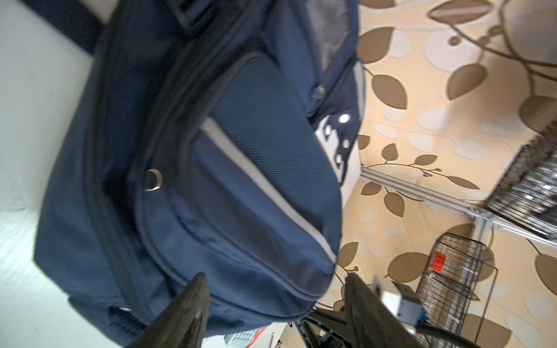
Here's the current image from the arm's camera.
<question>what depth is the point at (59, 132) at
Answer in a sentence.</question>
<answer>The point at (59, 132) sits 13.9 cm from the camera.</answer>
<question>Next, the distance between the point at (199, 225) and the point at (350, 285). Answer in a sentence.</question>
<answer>Taking depth into account, the point at (199, 225) and the point at (350, 285) are 9.6 cm apart.</answer>
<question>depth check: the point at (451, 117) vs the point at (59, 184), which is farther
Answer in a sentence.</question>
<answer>Between the point at (451, 117) and the point at (59, 184), the more distant from the lens is the point at (451, 117).</answer>
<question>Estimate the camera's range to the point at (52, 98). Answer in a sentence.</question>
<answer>In this image, the depth of the point at (52, 98) is roughly 13.2 cm.</answer>
